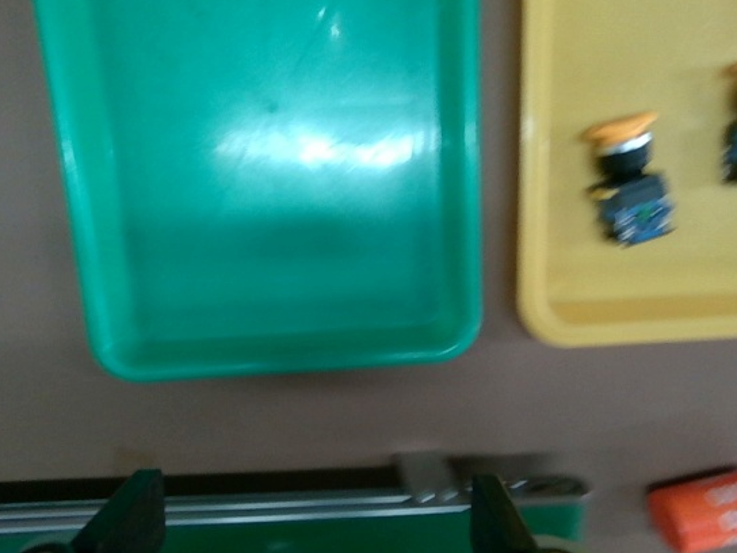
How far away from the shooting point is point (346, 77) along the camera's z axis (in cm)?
33.3

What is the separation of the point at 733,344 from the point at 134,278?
431 millimetres

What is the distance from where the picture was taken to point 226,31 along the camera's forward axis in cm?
32.4

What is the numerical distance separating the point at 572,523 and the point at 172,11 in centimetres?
40.5

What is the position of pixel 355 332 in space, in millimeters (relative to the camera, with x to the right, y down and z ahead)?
(-9, 39, 359)

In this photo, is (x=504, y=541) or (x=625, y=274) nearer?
(x=504, y=541)

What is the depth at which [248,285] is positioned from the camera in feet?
1.15

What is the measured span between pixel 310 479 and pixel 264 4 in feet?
1.05

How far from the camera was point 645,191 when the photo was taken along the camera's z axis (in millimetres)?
333

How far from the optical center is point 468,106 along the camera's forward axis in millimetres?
322

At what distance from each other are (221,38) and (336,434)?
0.27m

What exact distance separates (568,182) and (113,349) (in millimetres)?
320

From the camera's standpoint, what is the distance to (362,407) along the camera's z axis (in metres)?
0.37

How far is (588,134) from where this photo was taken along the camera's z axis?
1.148 ft

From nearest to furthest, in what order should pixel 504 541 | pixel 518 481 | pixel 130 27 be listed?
pixel 504 541 < pixel 130 27 < pixel 518 481

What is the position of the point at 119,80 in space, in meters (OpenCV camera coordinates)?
(-0.154, -0.121, 0.324)

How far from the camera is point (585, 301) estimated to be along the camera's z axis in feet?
1.22

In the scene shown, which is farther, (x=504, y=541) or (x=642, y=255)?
(x=642, y=255)

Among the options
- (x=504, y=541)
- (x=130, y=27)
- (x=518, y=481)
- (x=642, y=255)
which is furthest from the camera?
(x=642, y=255)

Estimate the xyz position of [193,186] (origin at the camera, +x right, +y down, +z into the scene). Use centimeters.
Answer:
(-11.3, -5.8, 33.8)

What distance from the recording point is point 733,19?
34.6 centimetres

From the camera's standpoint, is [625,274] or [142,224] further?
[625,274]

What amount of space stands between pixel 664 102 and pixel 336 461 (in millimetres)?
334
